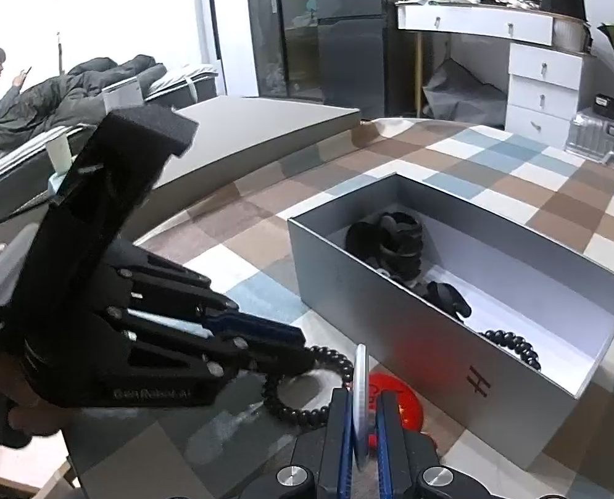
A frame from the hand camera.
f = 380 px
* **the spot at pixel x=517, y=255 z-depth (cm):** 20.7
* **viewer distance to the spot at pixel x=249, y=5 (cm):** 249.8
* **farther from lens, the spot at pixel x=595, y=127 or the spot at pixel x=358, y=320:** spot at pixel x=595, y=127
* **distance from camera to the spot at pixel x=160, y=308 (cm):** 19.9
